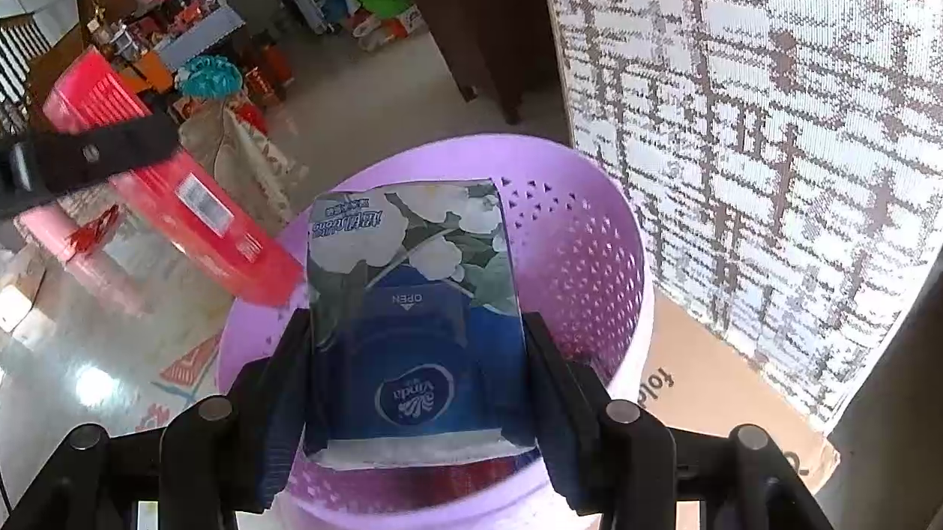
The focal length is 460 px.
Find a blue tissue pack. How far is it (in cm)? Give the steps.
Position in the image: (416, 327)
Edge pixels: (312, 329), (520, 319)
Apparent size = √((520 - 312)² + (329 - 319)²) = 208 px
True size ≈ 4.9 cm
Depth = focal length × true size / apparent size = 460 × 4.9 / 208 = 10.8 cm
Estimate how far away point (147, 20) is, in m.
2.76
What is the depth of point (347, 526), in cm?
12.8
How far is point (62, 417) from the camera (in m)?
0.28
